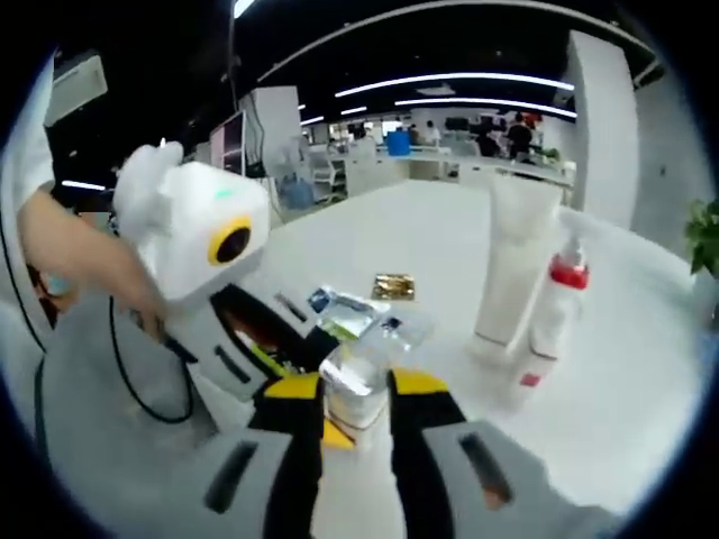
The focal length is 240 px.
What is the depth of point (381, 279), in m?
0.383
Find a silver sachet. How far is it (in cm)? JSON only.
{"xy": [346, 310], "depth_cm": 32.3}
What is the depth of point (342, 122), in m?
4.901
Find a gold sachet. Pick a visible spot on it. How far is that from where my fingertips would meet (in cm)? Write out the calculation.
Where the fingertips would meet: pixel (376, 363), depth ~ 12.8 cm
Gold sachet: pixel (393, 286), depth ~ 35.9 cm
Forward = object depth - fingertip depth = 35.9 - 12.8 = 23.1 cm
Right of the fingertips ~ 4.5 cm
Down from the fingertips ~ -2.6 cm
Straight-line distance = sqrt(forward**2 + right**2 + down**2) = sqrt(23.1**2 + 4.5**2 + (-2.6)**2) = 23.7 cm
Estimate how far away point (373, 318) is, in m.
0.302
